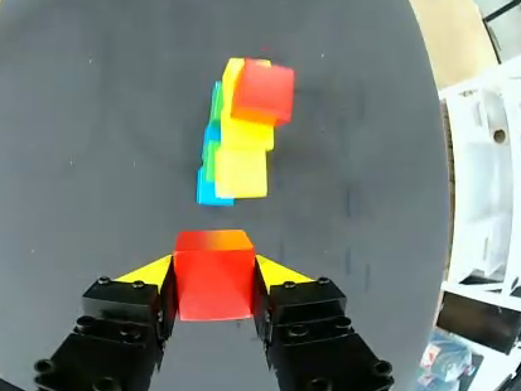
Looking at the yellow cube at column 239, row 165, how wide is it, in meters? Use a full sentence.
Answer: To fit around the yellow cube at column 239, row 165, the fingers should spread 0.031 metres.
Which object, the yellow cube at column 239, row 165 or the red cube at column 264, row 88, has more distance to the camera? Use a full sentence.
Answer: In terms of distance to the camera, between the yellow cube at column 239, row 165 and the red cube at column 264, row 88 the larger belongs to the yellow cube.
